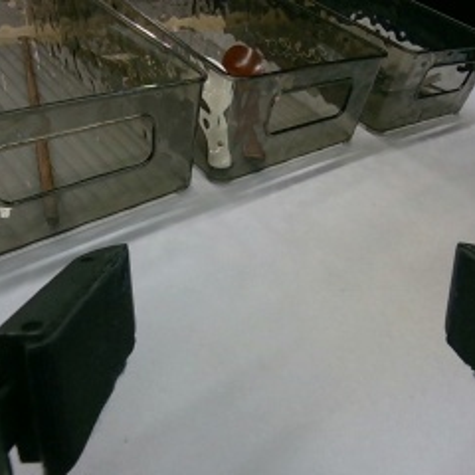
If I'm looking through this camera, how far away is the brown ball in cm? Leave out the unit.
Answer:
40.1
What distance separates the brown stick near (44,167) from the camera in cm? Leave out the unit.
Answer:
25.9
